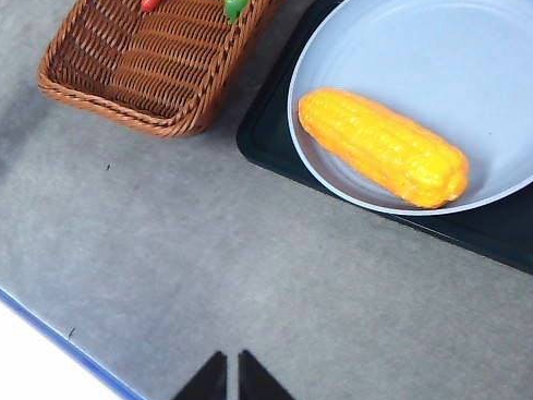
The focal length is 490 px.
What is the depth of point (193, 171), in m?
0.423
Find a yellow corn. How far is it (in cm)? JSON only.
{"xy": [382, 144], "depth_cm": 31.5}
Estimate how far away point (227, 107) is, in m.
0.432
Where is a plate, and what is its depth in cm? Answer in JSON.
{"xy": [467, 60], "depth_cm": 35.3}
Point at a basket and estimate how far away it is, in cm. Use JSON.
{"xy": [154, 71], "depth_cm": 46.5}
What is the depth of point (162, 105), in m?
0.446
